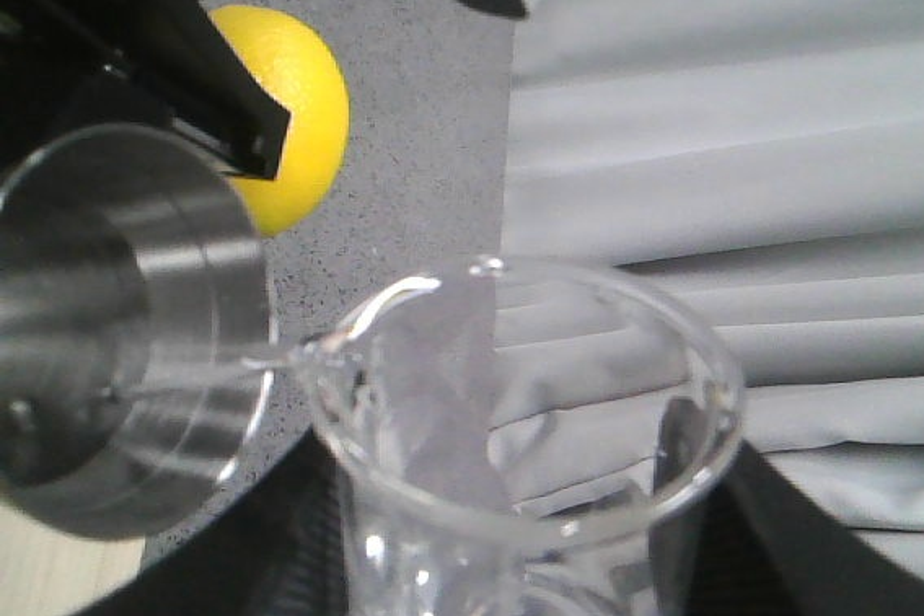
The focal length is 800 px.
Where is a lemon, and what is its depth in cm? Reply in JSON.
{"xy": [281, 49], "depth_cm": 27.5}
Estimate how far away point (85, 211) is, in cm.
10.4
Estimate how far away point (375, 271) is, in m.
0.472
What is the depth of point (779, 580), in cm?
7.3
